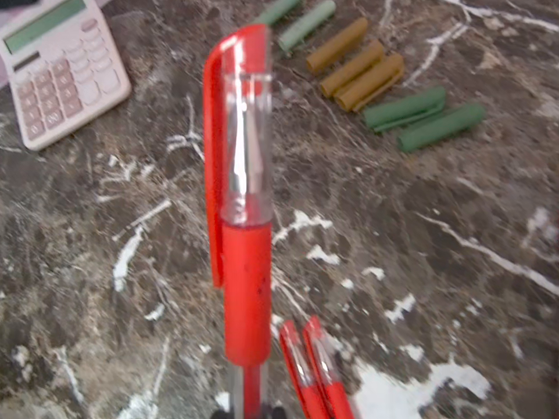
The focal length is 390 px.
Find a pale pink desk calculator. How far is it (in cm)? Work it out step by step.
Location: (62, 63)
Edges: (11, 91), (112, 37)
Size in pixels = sqrt((112 - 11)**2 + (91 - 37)**2) = 115 px
Physical size ~ 12.0 cm
Depth = focal length * physical size / size in pixels = 390 * 12.0 / 115 = 40.7 cm
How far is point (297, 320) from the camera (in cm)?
25.6
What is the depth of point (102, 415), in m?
0.267
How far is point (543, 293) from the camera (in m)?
0.223
